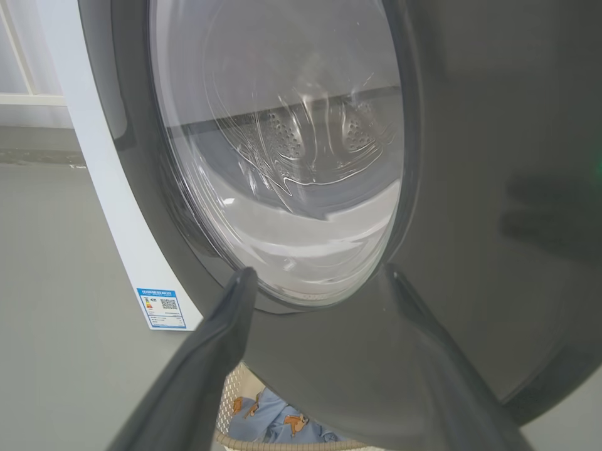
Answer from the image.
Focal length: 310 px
The estimated depth of point (137, 234) from the camera is 0.48 meters.
The estimated depth of point (170, 303) from the camera is 0.56 meters.
Looking at point (66, 205) and point (106, 176), what sits nearer the lens is point (106, 176).
